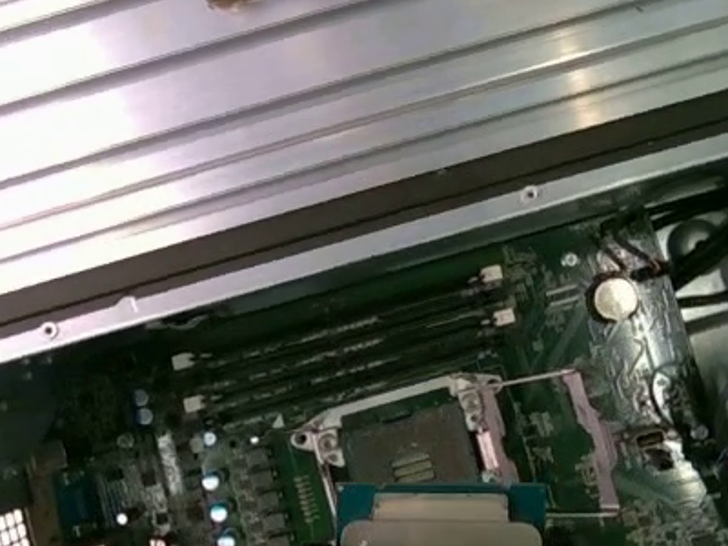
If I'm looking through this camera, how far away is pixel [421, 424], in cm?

Approx. 33.5 cm

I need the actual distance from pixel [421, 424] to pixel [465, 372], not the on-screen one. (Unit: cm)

Approx. 3.2 cm

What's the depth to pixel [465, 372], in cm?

Approx. 33.8 cm

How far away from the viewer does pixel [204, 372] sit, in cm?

Approx. 34.2 cm

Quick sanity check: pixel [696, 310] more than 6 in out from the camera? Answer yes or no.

Yes

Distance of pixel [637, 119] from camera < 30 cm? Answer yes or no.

Yes

